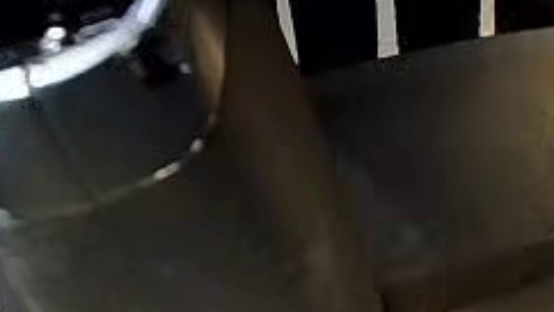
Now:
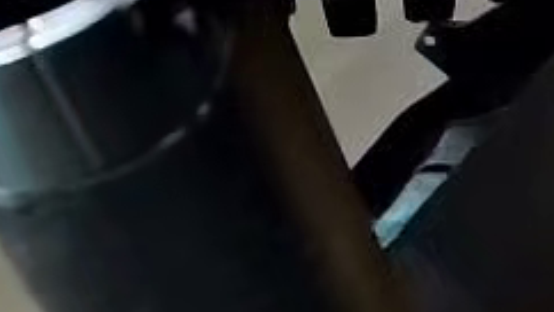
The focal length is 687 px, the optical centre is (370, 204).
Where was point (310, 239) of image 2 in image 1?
on the gripper
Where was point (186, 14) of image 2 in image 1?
on the gripper
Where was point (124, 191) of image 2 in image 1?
on the gripper
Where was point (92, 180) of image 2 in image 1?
on the gripper
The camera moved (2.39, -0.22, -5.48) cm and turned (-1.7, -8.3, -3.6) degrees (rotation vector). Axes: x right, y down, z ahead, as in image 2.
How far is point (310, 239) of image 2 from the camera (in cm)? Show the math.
Match in image 1: it moves with the camera, so can't triangulate
Estimated depth ≈ 6.2 cm
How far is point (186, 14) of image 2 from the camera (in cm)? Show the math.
Match in image 1: it moves with the camera, so can't triangulate
Estimated depth ≈ 5.1 cm
